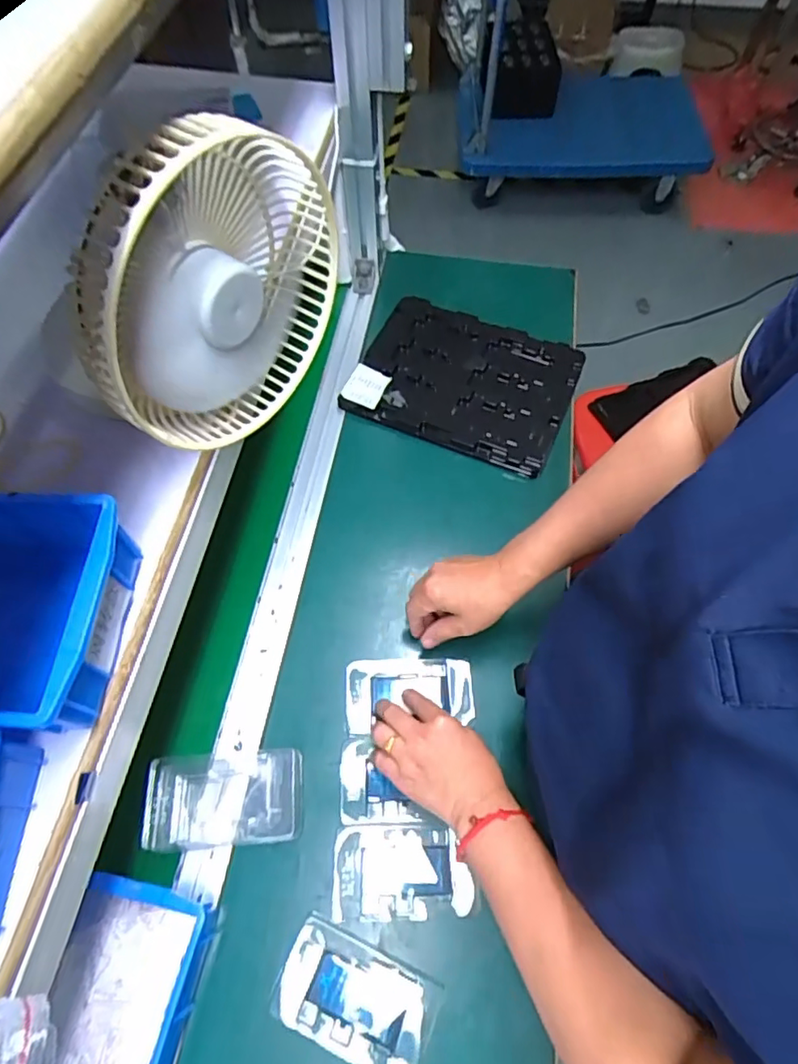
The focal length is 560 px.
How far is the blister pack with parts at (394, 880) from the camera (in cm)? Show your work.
Endpoints: (332, 874), (471, 874)
Actual span ≈ 12.3 cm
Span in pixels = 471 - 332 = 139 px
Distance = focal length · actual span / span in pixels = 560 · 12.3 / 139 = 49.6 cm
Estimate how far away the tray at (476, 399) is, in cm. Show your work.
Endpoints: (368, 347), (564, 418)
Actual span ≈ 28.2 cm
Span in pixels = √((564 - 368)² + (418 - 347)²) = 208 px
Distance = focal length · actual span / span in pixels = 560 · 28.2 / 208 = 75.9 cm
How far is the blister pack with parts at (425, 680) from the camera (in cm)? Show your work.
Endpoints: (345, 700), (472, 687)
Actual span ≈ 12.9 cm
Span in pixels = √((472 - 345)² + (700 - 687)²) = 128 px
Distance = focal length · actual span / span in pixels = 560 · 12.9 / 128 = 56.4 cm
